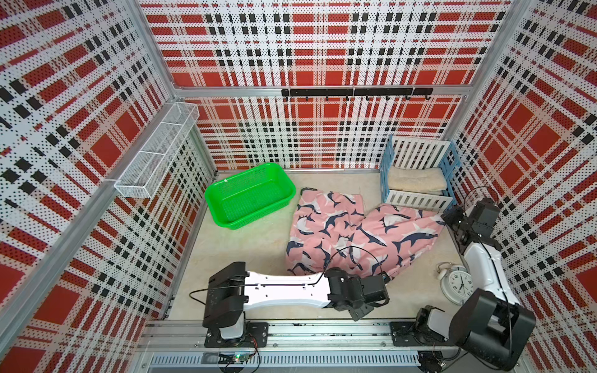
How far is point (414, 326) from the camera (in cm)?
74.2
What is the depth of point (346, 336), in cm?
75.9
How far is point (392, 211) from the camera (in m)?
0.999
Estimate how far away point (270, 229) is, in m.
1.023
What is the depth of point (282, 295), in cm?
44.5
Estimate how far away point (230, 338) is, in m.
0.610
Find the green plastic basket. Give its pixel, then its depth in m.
(240, 200), 1.110 m
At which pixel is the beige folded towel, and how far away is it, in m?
(407, 180), 1.100 m
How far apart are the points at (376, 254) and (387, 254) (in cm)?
4.0
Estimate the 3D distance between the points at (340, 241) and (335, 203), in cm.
21.3
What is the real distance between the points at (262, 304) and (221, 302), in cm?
8.7
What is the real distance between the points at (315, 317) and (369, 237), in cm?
37.1
